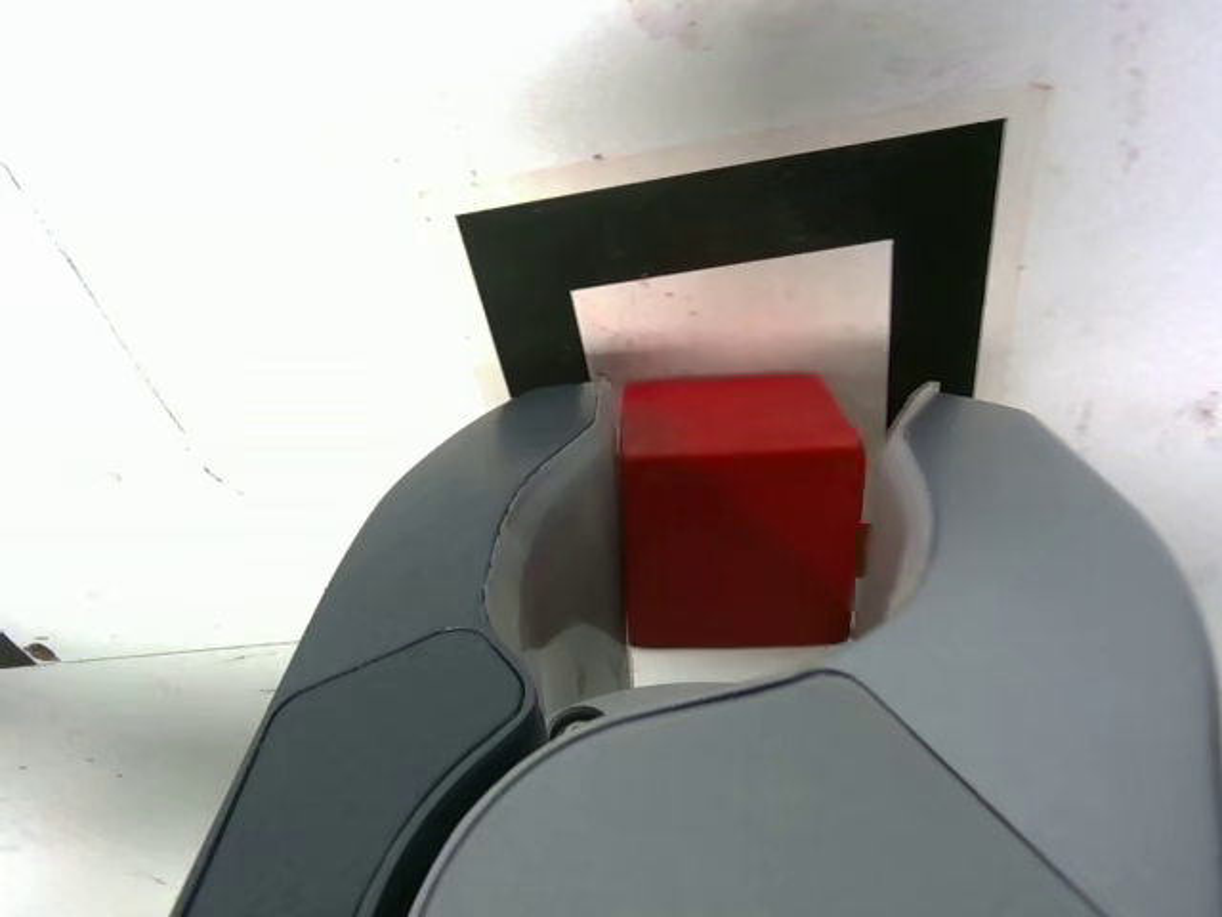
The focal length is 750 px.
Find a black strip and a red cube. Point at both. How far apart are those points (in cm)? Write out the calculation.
Black strip: pixel (919, 191), depth: about 13.2 cm
Red cube: pixel (739, 469), depth: about 12.0 cm
Difference across the image: about 6.0 cm
Depth difference = 13.2 - 12.0 = 1.2 cm
Total distance = sqrt(difference across the image^2 + depth difference^2) = sqrt(6.0^2 + 1.2^2) = 6.1 cm
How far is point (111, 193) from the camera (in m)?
0.139
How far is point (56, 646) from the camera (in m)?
0.220
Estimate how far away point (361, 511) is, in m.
0.183
